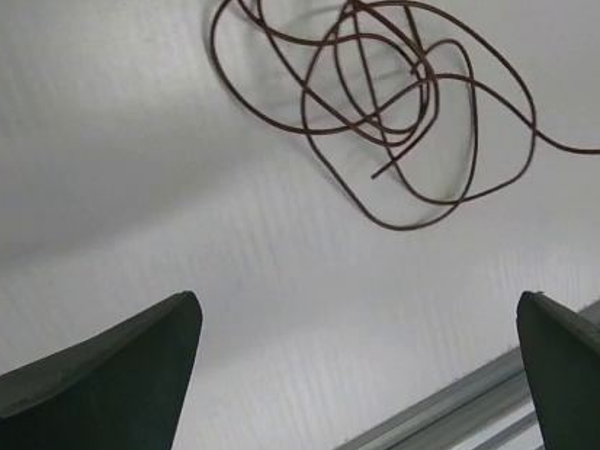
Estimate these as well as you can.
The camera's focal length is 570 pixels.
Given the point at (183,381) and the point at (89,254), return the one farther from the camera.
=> The point at (89,254).
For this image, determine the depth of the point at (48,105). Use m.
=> 0.184 m.
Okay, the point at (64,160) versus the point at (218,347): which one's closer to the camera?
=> The point at (64,160).
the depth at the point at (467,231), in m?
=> 0.263 m.
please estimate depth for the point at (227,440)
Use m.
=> 0.240 m.
